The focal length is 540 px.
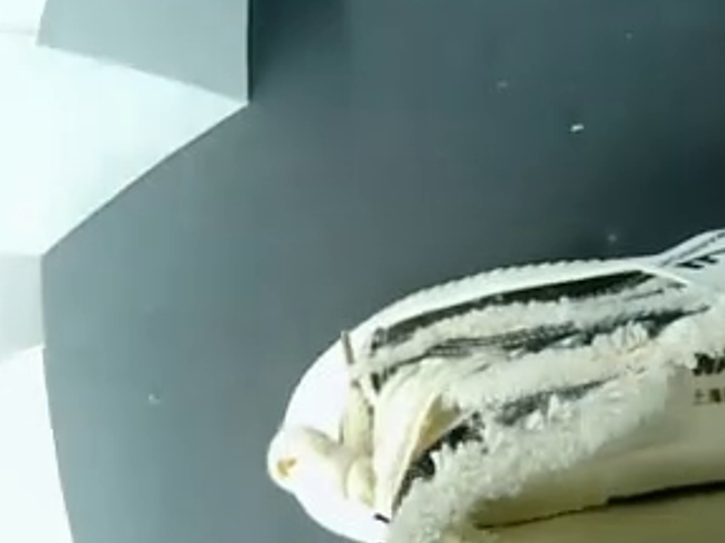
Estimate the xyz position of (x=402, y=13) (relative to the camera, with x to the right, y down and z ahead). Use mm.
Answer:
(18, -133, 251)

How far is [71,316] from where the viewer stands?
18.30 inches

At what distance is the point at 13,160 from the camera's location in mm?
308

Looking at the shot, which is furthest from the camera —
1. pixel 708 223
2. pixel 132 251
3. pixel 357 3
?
pixel 132 251

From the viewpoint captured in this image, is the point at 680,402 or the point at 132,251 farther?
the point at 132,251

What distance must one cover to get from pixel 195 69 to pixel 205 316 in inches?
5.97

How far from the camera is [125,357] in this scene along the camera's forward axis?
0.390 m

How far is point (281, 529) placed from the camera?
27.4cm

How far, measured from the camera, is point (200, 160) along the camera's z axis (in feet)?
1.116

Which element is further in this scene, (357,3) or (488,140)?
(357,3)

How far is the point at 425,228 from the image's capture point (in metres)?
0.233

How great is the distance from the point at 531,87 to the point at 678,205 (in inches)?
3.08

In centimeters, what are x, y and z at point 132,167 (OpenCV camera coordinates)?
(-17.1, -8.3, 37.1)

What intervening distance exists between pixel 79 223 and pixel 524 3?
0.426 metres

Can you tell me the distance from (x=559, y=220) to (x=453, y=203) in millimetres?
48

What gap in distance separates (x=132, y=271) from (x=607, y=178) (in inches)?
13.27

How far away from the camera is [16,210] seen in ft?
1.287

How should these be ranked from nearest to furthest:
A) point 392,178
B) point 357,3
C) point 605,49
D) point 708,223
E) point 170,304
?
point 708,223
point 605,49
point 392,178
point 357,3
point 170,304

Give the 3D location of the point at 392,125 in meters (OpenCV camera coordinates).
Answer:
(0.014, -0.070, 0.249)

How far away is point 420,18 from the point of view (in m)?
0.245

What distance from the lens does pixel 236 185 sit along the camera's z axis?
12.42 inches

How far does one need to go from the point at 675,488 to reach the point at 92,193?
17.17 inches

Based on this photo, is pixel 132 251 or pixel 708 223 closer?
pixel 708 223
